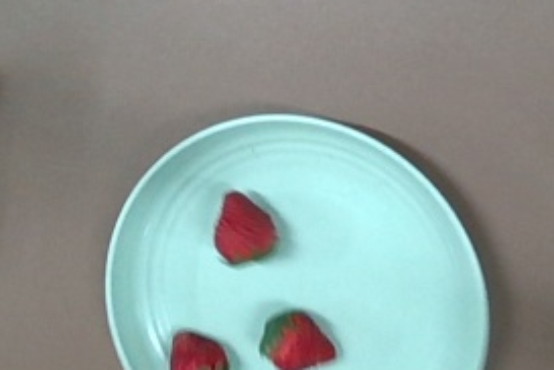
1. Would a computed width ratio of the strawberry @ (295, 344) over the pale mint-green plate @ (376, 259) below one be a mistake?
No
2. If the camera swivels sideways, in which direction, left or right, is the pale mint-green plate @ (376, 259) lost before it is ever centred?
Left
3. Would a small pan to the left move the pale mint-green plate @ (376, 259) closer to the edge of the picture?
Yes
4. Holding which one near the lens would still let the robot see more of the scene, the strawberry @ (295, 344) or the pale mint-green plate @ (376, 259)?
The strawberry
